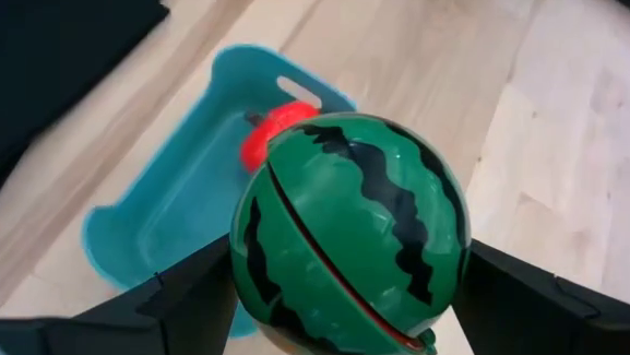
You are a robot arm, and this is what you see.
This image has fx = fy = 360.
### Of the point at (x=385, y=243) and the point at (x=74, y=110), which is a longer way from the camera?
The point at (x=74, y=110)

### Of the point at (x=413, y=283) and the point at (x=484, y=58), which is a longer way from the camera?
The point at (x=484, y=58)

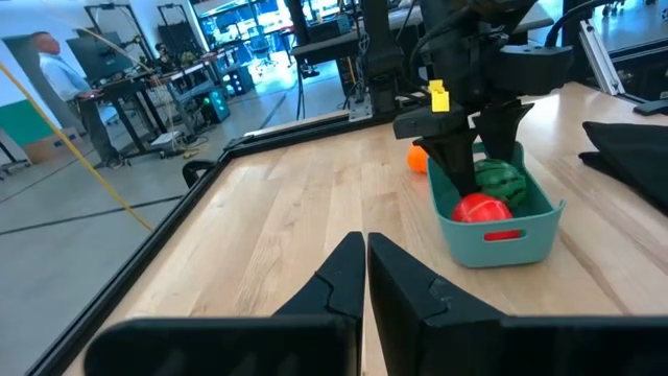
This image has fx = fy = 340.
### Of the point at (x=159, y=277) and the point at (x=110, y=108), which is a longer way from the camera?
The point at (x=110, y=108)

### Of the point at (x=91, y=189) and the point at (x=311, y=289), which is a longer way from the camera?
The point at (x=91, y=189)

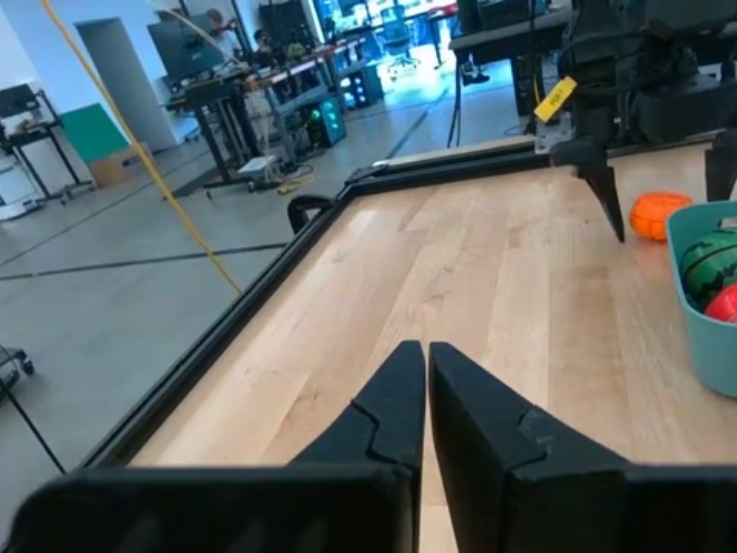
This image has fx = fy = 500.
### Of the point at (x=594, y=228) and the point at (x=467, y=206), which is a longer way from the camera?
The point at (x=467, y=206)

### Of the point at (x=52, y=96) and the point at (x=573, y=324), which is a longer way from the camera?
The point at (x=52, y=96)

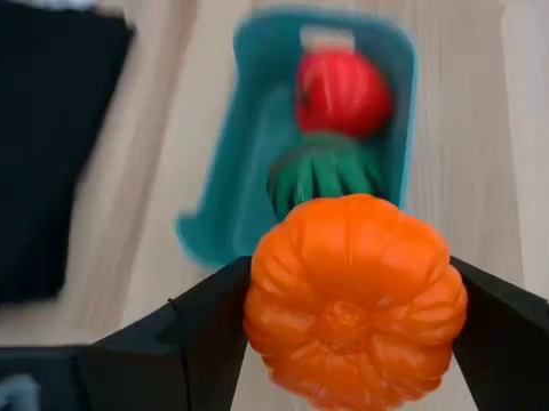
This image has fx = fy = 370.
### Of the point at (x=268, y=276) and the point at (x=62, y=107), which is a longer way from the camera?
The point at (x=62, y=107)

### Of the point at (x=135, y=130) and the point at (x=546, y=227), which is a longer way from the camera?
The point at (x=135, y=130)

